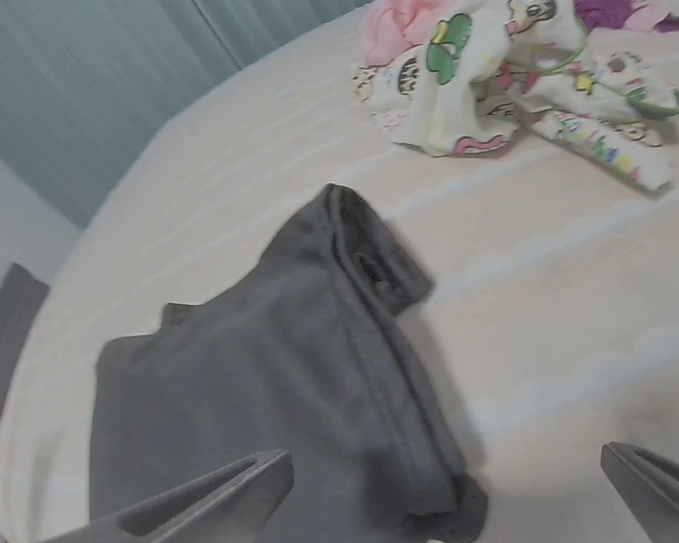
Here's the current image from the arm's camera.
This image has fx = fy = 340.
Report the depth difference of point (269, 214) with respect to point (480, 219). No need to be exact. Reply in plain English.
In this image, point (269, 214) is behind point (480, 219) by roughly 140 millimetres.
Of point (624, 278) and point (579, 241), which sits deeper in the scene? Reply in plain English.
Between point (624, 278) and point (579, 241), the one lying at greater depth is point (579, 241).
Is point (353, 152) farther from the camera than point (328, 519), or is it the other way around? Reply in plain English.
In this photo, of point (353, 152) and point (328, 519), the more distant one is point (353, 152).
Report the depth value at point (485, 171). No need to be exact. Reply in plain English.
Point (485, 171) has a depth from the camera of 213 millimetres.
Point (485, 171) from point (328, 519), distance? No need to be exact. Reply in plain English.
Point (485, 171) and point (328, 519) sit about 222 millimetres from each other.
